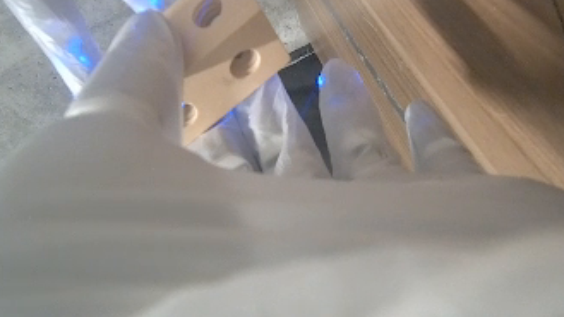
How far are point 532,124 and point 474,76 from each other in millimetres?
42

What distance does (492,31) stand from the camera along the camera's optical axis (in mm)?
165

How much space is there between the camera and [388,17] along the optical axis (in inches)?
11.25

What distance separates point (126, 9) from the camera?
69.9 centimetres

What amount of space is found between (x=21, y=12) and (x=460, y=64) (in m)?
0.213

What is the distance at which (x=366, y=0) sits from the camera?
324mm

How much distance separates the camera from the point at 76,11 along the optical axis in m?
0.170

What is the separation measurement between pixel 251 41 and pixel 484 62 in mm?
120

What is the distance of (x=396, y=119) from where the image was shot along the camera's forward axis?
1.291ft

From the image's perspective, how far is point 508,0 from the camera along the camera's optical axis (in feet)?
0.480

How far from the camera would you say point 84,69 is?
0.555 feet

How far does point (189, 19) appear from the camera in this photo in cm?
13.3

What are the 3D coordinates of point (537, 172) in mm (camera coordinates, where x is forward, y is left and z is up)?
(178, -122, -6)

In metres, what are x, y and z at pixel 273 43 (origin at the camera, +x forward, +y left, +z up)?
(0.142, 0.003, 0.039)

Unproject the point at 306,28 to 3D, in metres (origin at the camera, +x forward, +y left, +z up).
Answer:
(0.793, -0.051, 0.251)
